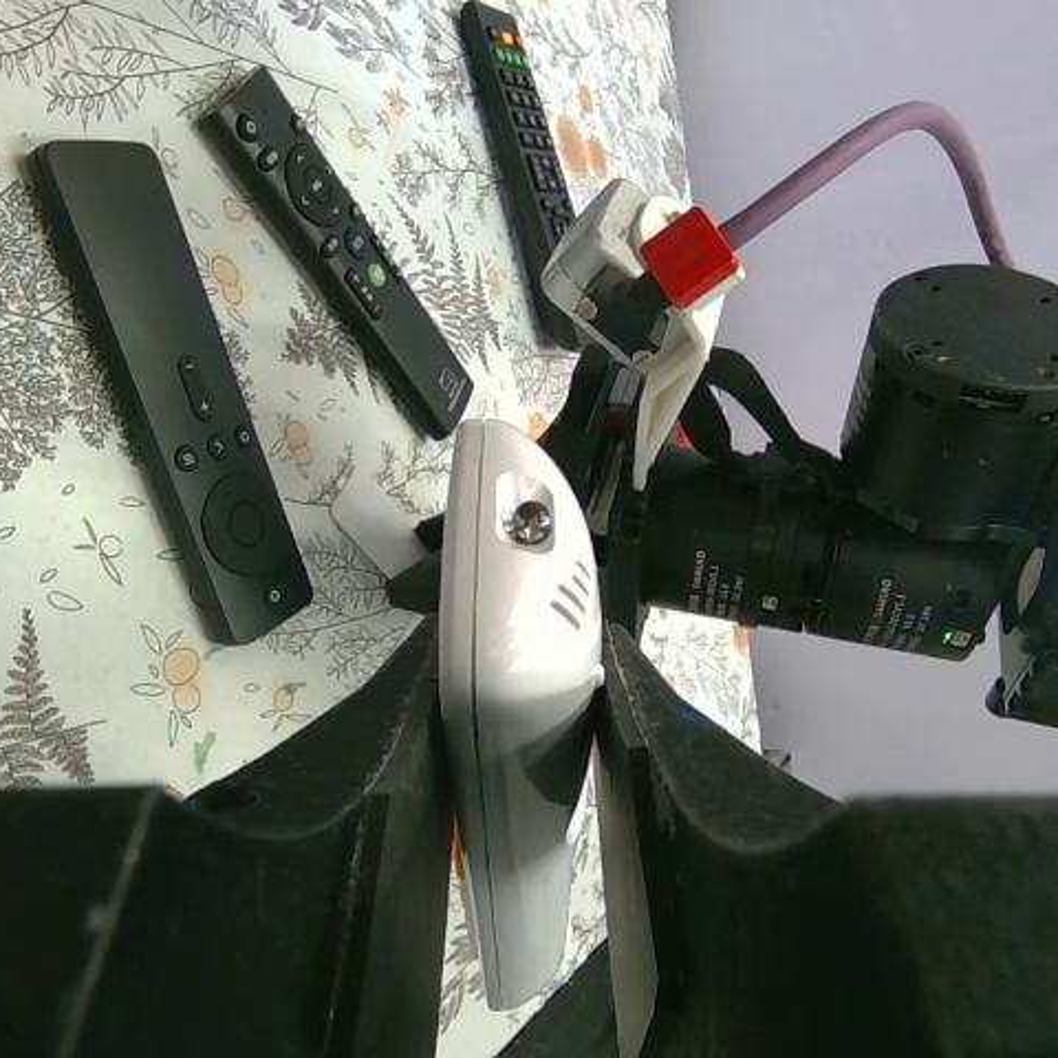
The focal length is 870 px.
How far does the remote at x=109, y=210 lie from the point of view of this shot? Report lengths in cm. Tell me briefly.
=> Depth: 24.0 cm.
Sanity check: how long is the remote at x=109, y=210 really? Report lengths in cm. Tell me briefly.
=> around 14.9 cm
